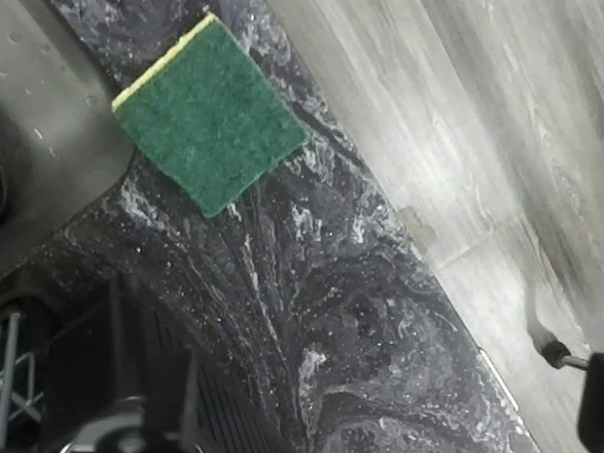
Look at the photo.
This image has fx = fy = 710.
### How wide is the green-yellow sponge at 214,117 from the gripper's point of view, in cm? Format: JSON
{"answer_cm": 7.1}

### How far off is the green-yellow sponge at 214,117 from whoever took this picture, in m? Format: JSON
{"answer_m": 0.361}

